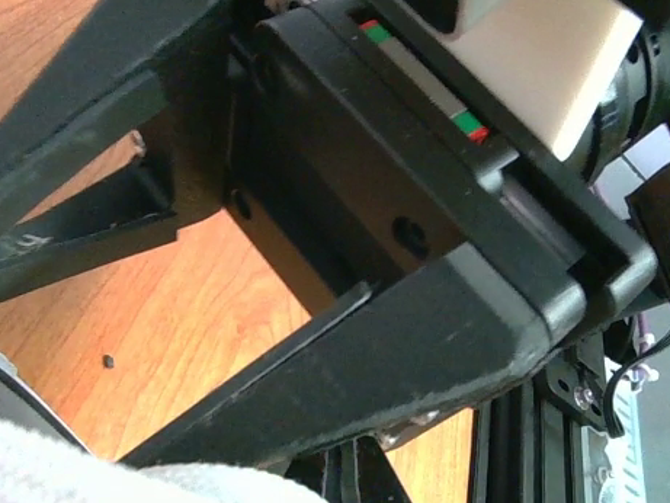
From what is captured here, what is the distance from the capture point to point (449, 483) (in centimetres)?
27.1

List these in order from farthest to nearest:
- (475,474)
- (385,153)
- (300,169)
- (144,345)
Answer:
(475,474), (144,345), (300,169), (385,153)

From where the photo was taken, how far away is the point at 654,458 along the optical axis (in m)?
0.407

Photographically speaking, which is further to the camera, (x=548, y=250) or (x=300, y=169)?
(x=300, y=169)

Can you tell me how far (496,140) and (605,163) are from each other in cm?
6.1

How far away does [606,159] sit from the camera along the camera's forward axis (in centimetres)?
13.4

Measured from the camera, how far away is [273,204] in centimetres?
12.5

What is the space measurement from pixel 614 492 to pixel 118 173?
35.9 centimetres

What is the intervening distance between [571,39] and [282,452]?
6.8 cm

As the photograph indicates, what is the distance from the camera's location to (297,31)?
94mm

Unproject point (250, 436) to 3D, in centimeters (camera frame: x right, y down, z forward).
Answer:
(-1.1, 2.5, 7.5)

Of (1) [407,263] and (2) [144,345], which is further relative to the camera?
(2) [144,345]

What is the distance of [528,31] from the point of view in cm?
8.1

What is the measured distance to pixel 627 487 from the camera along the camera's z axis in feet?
1.198

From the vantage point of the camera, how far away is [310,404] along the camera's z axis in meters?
0.076

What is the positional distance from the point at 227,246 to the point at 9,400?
120 millimetres

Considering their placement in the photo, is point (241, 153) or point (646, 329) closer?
point (241, 153)

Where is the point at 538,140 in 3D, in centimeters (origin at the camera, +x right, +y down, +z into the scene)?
(3.3, -1.8, 9.2)

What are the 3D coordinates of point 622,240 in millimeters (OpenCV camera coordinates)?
(44, -2, 86)

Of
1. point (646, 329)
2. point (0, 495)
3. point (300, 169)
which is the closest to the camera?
point (0, 495)

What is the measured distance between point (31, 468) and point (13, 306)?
139 millimetres

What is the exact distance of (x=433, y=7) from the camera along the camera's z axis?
0.067 metres
